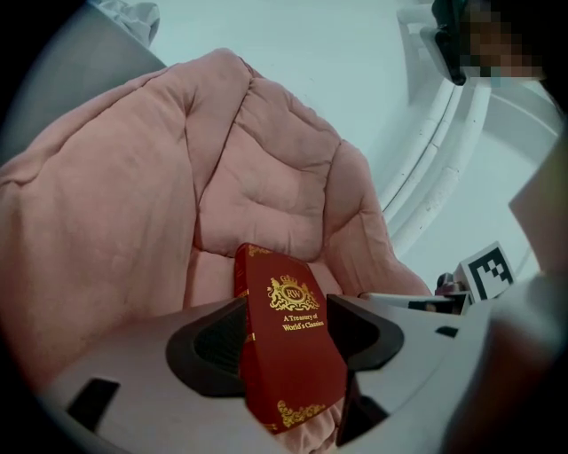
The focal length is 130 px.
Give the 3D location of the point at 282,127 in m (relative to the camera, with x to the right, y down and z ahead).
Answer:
(-0.009, -0.262, 0.297)

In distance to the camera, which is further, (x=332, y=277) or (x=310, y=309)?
(x=332, y=277)

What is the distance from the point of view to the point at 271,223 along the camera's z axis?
0.330m

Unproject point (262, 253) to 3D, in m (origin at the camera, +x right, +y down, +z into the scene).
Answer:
(-0.045, 0.046, 0.249)

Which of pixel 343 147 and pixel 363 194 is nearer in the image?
pixel 363 194

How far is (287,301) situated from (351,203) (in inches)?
13.65

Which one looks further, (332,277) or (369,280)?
(332,277)

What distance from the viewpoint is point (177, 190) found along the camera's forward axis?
110 mm

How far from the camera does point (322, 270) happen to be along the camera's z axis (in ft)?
1.132

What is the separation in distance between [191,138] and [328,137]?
1.311 feet

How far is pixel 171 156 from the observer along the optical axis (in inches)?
3.94

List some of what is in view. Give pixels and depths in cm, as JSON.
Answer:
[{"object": "book", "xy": [284, 310], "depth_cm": 17.6}]

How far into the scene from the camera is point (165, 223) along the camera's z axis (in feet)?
0.284

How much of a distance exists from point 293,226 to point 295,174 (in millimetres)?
158

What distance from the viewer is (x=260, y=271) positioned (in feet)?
0.689

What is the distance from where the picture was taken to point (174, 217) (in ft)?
0.339

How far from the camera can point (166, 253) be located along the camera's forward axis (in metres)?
0.087

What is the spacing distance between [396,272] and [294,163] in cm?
39.3
